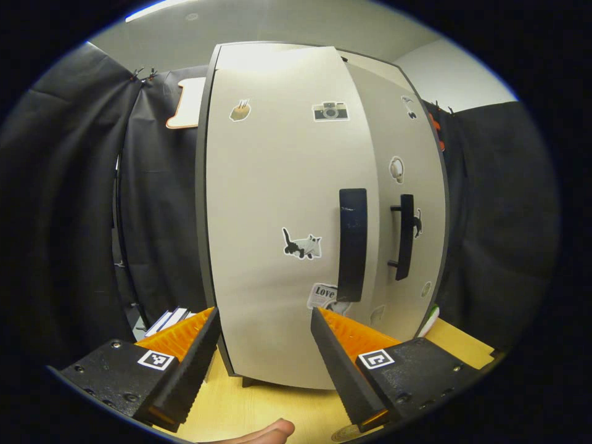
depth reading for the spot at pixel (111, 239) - 43.3 centimeters
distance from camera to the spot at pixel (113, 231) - 47.2 centimeters
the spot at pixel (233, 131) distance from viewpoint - 24.6 centimeters
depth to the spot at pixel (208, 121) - 26.2 centimeters
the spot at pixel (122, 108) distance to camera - 38.8 centimeters
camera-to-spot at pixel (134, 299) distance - 49.3 centimeters
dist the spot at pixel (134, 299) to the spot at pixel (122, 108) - 84.1 centimeters
